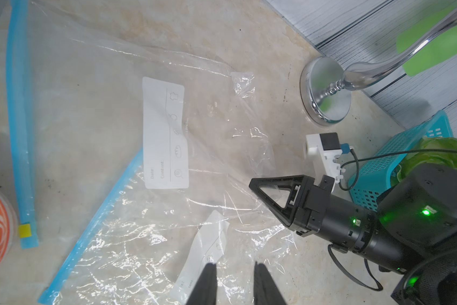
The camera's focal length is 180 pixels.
the teal basket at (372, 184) from gripper fingertips	41.3 centimetres
